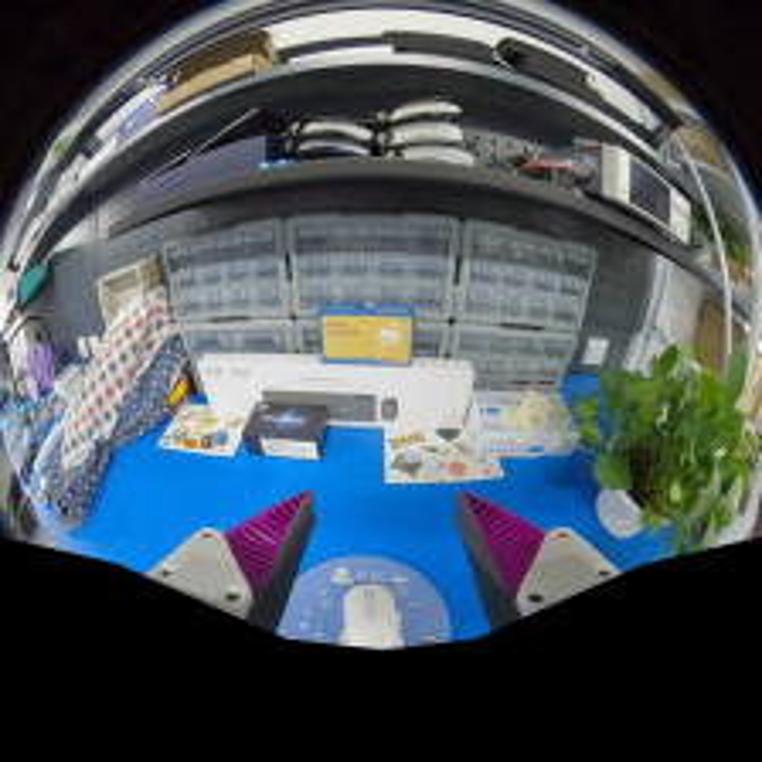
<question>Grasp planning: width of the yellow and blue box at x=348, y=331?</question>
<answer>The yellow and blue box at x=348, y=331: about 9.5 centimeters.</answer>
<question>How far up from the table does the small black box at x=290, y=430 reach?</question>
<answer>I'd say 5.6 centimeters.</answer>
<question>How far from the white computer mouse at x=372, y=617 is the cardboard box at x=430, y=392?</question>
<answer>I get 38.1 centimeters.</answer>
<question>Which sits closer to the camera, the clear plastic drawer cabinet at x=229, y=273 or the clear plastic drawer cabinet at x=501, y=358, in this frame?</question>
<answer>It looks like the clear plastic drawer cabinet at x=229, y=273 is nearer.</answer>
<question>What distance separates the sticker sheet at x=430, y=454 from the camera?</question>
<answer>It's about 52.0 centimeters away.</answer>
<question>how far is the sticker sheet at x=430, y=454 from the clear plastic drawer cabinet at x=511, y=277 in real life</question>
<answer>It comes to 34.7 centimeters.</answer>
